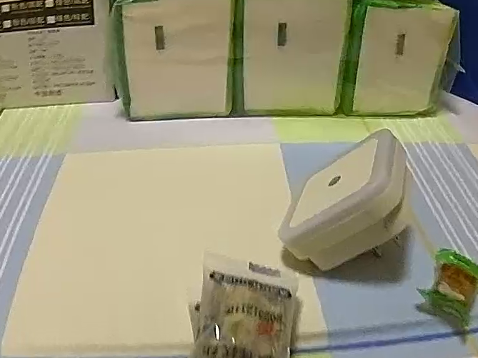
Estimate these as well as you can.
### Suppose the left side of the image were blacked out. Would the white plug adapter be hidden?
no

### If you trim the photo inward from its right edge, which gets cut off first, the green-wrapped candy near [454, 284] or the white plug adapter?
the green-wrapped candy

### If y increases upward from the bottom of the image, is the y of the green-wrapped candy near [454, 284] minus the y of the white plug adapter positive or negative?
negative

